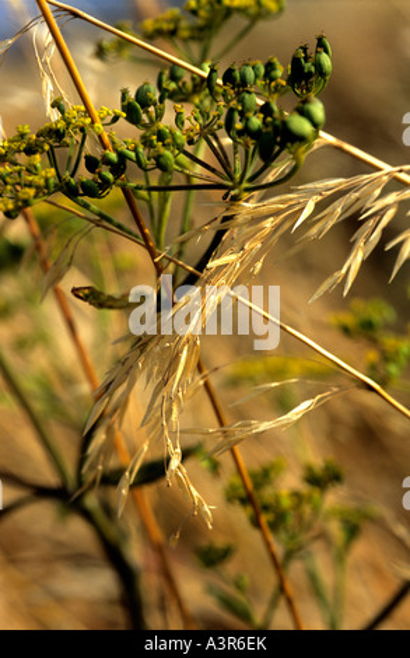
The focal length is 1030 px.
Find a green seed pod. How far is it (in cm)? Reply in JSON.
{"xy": [297, 69], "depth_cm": 16.1}
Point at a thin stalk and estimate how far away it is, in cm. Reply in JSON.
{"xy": [119, 444], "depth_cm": 23.3}
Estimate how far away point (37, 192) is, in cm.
16.3
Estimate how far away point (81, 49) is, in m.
0.228
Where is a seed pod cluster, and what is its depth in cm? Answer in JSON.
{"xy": [266, 114], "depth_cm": 15.8}
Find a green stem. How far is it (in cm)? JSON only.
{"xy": [116, 557], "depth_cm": 23.6}
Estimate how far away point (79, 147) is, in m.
0.167
